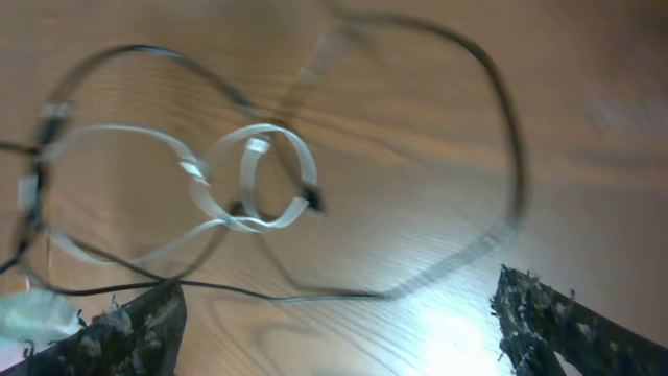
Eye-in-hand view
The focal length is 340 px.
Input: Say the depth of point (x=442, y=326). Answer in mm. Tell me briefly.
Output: Roughly 258 millimeters from the viewpoint.
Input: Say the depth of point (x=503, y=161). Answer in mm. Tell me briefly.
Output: Roughly 226 millimeters from the viewpoint.
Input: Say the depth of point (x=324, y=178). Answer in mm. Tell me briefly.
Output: Roughly 318 millimeters from the viewpoint.
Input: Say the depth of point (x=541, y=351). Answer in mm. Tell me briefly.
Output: Roughly 81 millimeters from the viewpoint.
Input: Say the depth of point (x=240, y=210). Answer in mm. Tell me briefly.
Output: Roughly 394 millimeters from the viewpoint.
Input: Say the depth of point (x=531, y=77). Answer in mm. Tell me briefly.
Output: Roughly 214 millimeters from the viewpoint.
